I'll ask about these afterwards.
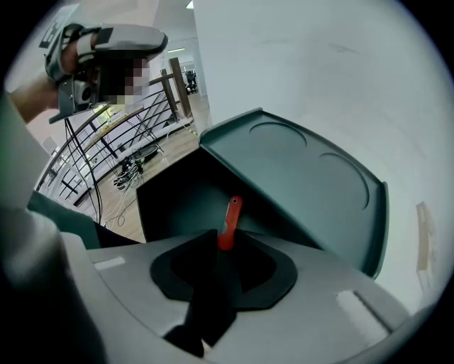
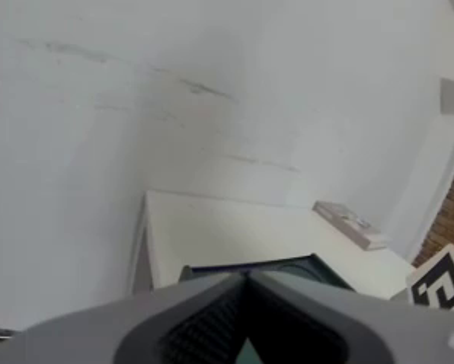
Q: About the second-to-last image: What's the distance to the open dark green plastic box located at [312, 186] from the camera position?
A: 8.7 cm
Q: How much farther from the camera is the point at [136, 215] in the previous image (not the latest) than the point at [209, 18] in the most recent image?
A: 40.6 cm
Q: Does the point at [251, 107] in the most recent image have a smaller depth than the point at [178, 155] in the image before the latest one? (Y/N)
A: Y
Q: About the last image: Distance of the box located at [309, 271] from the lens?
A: 34.8 cm
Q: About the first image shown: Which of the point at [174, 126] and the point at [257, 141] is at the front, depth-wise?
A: the point at [257, 141]
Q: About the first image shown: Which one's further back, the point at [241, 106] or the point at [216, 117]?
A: the point at [216, 117]
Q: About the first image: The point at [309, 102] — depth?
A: 31.7 cm
